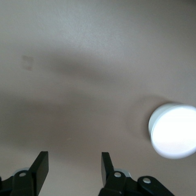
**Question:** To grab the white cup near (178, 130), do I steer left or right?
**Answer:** Right.

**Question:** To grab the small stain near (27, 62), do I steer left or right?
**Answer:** Left.

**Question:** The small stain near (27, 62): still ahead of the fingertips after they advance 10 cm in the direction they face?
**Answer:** Yes.

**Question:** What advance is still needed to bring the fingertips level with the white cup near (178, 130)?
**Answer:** About 18.1 cm.

